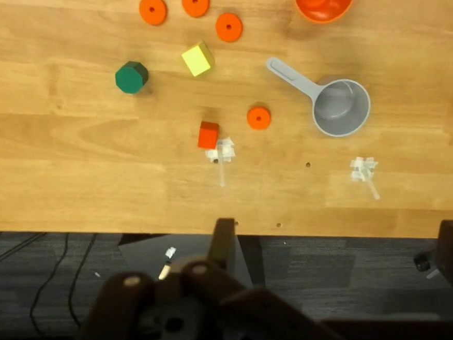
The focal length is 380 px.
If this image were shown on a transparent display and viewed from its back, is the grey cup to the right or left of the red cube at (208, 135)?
left

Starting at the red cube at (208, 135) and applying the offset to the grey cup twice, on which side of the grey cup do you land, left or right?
right

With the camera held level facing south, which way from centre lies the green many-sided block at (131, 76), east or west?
east

